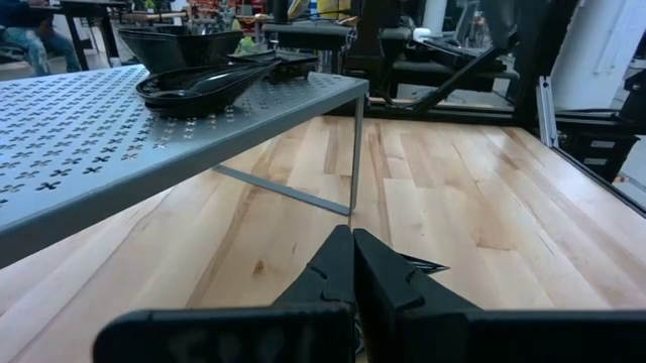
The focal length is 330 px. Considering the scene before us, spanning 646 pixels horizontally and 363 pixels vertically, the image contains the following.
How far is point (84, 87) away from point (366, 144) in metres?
0.419

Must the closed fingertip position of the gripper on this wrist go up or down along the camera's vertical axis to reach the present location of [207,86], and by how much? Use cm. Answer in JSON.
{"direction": "up", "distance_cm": 8.3}

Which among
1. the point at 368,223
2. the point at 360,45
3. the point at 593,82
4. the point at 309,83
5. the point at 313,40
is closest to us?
the point at 309,83

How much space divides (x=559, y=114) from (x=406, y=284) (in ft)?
2.520

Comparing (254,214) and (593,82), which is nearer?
(254,214)

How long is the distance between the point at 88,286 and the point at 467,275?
1.144ft

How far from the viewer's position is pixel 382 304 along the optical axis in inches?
2.78

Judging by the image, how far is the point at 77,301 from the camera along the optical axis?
0.273 m

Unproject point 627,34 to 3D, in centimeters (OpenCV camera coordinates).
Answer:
(240.4, -119.8, 259.0)

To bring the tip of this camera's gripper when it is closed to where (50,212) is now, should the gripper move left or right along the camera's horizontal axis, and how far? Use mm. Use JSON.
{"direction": "left", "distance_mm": 107}

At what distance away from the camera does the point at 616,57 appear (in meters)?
2.654

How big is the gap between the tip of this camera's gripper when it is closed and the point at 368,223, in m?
0.281

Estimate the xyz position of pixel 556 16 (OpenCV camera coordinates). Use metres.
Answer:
(0.423, -0.309, 0.593)

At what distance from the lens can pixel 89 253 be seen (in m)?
0.324

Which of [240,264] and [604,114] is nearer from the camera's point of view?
[240,264]

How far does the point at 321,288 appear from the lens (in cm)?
6.5

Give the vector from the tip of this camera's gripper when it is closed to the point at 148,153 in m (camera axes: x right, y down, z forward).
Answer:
(-0.096, -0.034, 0.047)

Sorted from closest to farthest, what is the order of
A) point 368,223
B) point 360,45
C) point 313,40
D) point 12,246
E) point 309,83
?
point 12,246 → point 309,83 → point 368,223 → point 360,45 → point 313,40

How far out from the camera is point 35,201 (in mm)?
117

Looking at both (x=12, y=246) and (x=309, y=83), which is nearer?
(x=12, y=246)

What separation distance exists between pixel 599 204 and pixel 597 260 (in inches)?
5.40

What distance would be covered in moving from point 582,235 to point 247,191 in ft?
1.346

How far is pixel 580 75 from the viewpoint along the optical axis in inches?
114.24

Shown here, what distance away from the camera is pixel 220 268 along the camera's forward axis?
314 mm

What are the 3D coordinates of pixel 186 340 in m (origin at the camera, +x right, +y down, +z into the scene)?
(-0.016, 0.017, 0.036)

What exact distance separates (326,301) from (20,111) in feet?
0.803

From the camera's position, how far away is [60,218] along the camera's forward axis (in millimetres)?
116
